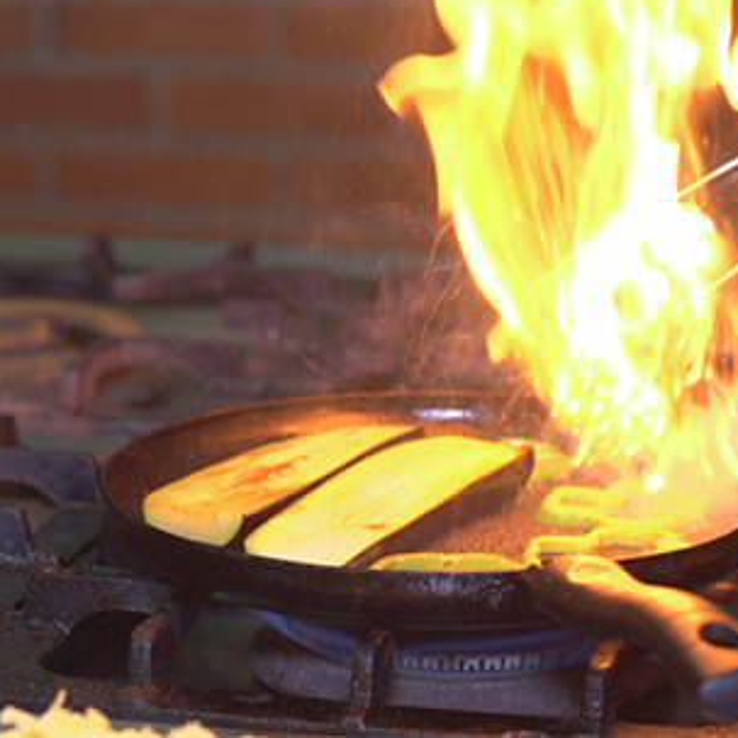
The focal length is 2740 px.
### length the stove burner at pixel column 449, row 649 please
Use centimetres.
I make the stove burner at pixel column 449, row 649 about 13.4 centimetres.

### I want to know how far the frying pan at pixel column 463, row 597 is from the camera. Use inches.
It's roughly 41.4 inches from the lens.

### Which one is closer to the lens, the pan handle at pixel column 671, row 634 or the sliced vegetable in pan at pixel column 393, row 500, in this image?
The pan handle is closer to the camera.

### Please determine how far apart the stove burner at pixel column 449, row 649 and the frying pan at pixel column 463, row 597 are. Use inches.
Roughly 2.2 inches.

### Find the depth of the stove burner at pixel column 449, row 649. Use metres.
It's about 1.101 metres away.

